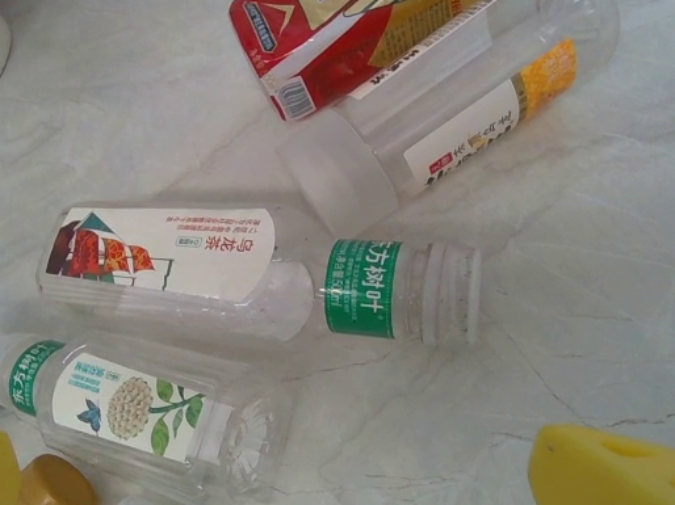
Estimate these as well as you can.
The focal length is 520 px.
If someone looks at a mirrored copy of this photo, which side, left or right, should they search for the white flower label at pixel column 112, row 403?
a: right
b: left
a
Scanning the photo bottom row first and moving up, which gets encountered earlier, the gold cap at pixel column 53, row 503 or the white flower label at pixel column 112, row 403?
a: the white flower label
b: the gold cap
b
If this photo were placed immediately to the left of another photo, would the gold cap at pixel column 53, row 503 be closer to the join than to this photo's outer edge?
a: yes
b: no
b
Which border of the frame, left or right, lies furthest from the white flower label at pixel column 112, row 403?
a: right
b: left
a
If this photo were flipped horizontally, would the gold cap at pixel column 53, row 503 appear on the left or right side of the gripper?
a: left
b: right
b
